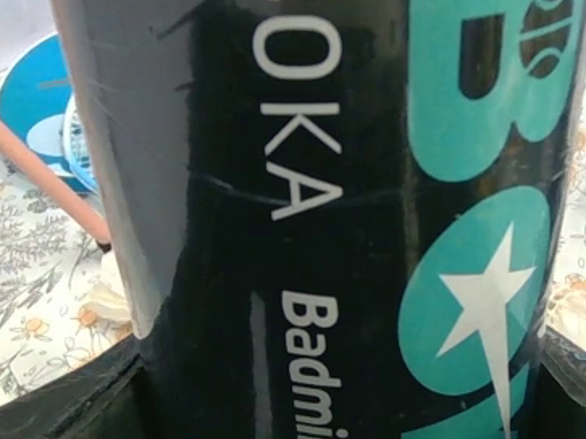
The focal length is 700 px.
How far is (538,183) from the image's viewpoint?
3.14 inches

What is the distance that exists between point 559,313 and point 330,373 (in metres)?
0.405

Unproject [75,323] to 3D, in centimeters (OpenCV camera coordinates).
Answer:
(-14.7, 7.1, 48.9)

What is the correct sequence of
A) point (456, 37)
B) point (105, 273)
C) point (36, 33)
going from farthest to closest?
point (36, 33) → point (105, 273) → point (456, 37)

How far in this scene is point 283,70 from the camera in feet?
0.219

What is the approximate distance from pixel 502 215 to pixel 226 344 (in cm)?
3.6

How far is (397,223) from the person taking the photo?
7.4 cm

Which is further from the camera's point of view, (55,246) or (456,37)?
(55,246)

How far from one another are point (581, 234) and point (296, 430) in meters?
0.453

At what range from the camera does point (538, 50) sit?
7.1 cm

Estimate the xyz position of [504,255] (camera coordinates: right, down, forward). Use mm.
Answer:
(26, 4, 81)

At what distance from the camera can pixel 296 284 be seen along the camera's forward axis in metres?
0.078

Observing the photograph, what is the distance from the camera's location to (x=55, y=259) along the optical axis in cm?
53.1

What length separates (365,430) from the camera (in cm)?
8.7

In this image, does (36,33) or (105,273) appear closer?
(105,273)

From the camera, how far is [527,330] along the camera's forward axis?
3.58 inches

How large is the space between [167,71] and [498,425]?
6.5 cm

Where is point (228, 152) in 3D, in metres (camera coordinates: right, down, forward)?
(-0.006, -0.007, 0.072)

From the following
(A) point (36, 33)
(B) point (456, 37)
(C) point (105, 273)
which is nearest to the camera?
(B) point (456, 37)

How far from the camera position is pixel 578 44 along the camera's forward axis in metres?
0.076

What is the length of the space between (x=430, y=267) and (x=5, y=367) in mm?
452

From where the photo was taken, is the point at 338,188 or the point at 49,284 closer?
the point at 338,188

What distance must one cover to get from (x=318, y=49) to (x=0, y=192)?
0.573 metres
